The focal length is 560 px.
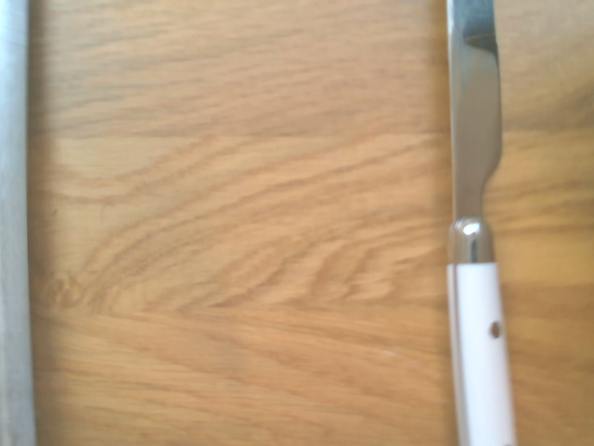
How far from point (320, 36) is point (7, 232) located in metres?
0.103

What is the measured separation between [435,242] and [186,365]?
0.265ft

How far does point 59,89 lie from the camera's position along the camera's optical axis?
0.157 metres

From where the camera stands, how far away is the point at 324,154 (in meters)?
0.165

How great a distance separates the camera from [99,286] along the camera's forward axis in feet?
0.518

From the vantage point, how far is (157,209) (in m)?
0.160

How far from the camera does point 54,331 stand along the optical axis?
15.6 centimetres

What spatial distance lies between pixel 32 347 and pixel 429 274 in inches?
4.49

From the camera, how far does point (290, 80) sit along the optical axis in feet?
0.540

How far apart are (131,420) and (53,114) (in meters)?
0.087

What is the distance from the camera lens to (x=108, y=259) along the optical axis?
15.8 centimetres

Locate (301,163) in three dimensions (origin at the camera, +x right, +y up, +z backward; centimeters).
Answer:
(0.1, 1.6, -16.4)

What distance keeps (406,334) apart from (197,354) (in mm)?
61

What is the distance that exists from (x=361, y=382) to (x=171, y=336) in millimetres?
56

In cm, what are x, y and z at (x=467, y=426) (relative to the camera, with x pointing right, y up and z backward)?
(4.7, -5.8, -15.8)

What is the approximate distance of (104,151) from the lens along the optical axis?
6.24 inches

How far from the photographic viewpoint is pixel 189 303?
0.160 m

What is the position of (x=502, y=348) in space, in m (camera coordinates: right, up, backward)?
(0.057, -0.036, -0.157)
